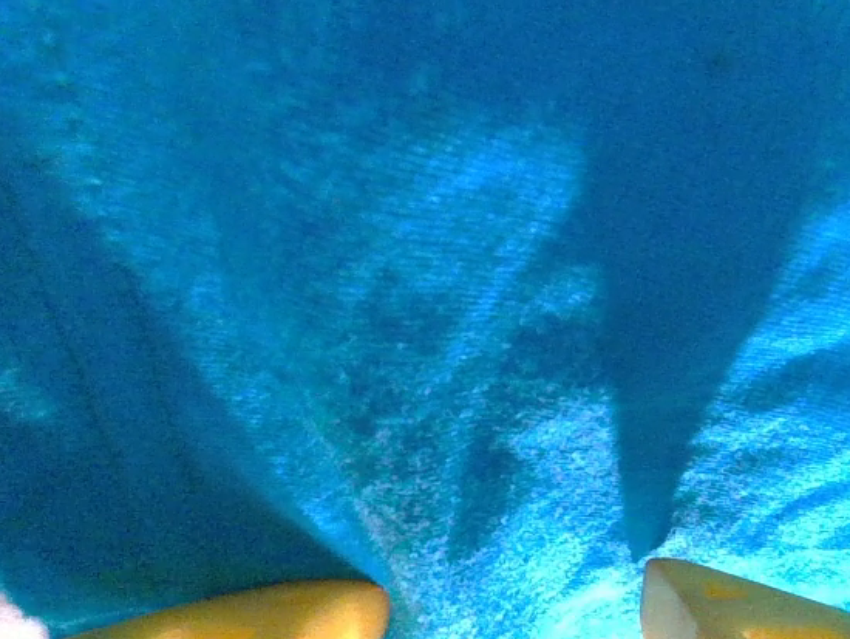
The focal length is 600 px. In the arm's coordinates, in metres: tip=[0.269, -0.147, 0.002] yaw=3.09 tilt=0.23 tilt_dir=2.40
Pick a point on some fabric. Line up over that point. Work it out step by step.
Fabric: pixel (479, 305)
Where the gripper would land: (496, 588)
Gap right in the picture ≈ -0.002 m
Gap up in the picture ≈ 0.051 m
Picture right, in the arm's axes = (cos(yaw), sin(yaw)) = (cos(3.09), sin(3.09)) = (-0.999, 0.052)
Picture up, in the arm's axes = (-sin(yaw), cos(yaw)) = (-0.052, -0.999)
Move = gap right * picture right + gap up * picture up = -0.002 * (-0.999, 0.052) + 0.051 * (-0.052, -0.999) = (-0.001, -0.051) m
Goal = tip + move = (0.269, -0.147) + (-0.001, -0.051) = (0.268, -0.198) m
Length of the move = sqrt((-0.001)^2 + (-0.051)^2) = 0.051 m
Lined up before moving (within 0.02 m)? 0.051 >= 0.02, so no
